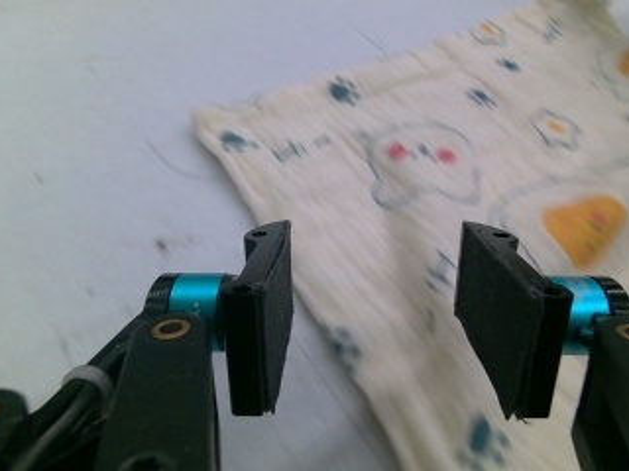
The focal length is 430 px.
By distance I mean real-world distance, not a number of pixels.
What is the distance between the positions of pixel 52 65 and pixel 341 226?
160 mm

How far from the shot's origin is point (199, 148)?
18.6 centimetres

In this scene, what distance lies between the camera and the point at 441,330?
147mm

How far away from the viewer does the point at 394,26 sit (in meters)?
0.270

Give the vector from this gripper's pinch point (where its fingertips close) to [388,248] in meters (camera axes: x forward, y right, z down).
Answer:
(0.053, 0.014, -0.002)

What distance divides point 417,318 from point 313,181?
7.2cm

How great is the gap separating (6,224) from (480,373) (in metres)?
0.171

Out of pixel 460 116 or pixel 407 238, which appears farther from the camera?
pixel 460 116

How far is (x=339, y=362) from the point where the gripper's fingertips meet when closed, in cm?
4.2

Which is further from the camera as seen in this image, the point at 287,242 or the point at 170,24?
the point at 170,24

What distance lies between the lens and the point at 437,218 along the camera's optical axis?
0.583ft

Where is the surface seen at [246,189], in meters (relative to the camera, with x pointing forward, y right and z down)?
(0.175, -0.027, -0.019)

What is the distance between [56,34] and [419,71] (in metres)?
0.194

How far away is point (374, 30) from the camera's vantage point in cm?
26.5

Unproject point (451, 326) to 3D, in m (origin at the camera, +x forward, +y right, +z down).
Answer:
(0.149, 0.048, 0.032)

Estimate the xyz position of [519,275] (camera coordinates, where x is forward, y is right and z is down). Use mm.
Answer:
(76, 38, 7)

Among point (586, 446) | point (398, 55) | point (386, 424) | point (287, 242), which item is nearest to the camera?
point (586, 446)

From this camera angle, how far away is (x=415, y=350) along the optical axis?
14.2cm

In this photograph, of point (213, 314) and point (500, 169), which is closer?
point (213, 314)

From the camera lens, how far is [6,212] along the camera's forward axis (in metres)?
0.157

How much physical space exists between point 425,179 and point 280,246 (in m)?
0.118

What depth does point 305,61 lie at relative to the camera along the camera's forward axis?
234 millimetres

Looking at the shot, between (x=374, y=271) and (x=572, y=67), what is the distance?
221 millimetres

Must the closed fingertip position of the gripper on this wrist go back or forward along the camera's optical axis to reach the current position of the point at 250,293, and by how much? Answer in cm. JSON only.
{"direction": "back", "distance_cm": 4.1}

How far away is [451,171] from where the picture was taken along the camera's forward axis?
19.6 centimetres

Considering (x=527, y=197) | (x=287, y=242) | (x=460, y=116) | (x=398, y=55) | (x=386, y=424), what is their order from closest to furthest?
(x=287, y=242) → (x=386, y=424) → (x=527, y=197) → (x=460, y=116) → (x=398, y=55)

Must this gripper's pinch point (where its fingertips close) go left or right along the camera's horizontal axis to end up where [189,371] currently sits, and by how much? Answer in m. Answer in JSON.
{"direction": "left", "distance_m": 0.032}
